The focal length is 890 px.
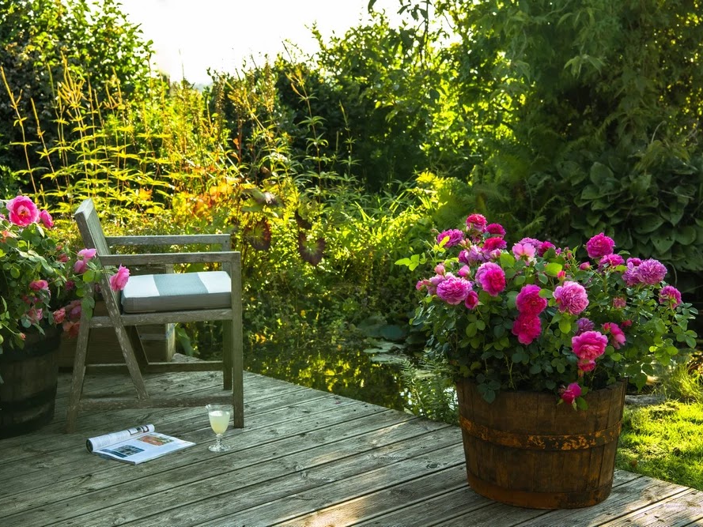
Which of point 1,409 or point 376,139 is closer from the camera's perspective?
point 1,409

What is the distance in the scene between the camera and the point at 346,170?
8463mm

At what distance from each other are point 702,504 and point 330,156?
6.05 metres

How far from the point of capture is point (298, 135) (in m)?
7.81

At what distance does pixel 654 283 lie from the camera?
2.72 m

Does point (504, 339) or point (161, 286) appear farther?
point (161, 286)

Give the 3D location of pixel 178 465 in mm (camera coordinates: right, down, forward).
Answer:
(-621, 726, 3193)

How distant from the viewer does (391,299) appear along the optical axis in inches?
230

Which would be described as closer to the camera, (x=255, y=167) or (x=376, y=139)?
(x=255, y=167)

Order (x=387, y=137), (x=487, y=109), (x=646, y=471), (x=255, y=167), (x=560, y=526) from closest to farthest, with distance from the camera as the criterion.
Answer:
(x=560, y=526) → (x=646, y=471) → (x=255, y=167) → (x=487, y=109) → (x=387, y=137)

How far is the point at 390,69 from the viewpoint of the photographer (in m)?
7.30

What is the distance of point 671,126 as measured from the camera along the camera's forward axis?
6591 mm

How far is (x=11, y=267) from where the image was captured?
2.83m

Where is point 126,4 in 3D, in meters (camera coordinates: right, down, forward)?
(-1.98, -2.27, 7.82)

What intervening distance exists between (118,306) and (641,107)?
4.54 metres

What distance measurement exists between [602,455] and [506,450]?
0.97ft

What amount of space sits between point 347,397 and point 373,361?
0.76m

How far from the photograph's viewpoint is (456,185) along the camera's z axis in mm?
6275

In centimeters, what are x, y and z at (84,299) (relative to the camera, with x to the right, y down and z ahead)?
(-98, 13, 326)

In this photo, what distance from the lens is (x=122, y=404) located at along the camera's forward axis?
351 cm

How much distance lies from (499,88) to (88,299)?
3.31 m

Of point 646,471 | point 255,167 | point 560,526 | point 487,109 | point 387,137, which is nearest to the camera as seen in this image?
point 560,526

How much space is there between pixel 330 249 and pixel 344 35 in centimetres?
317
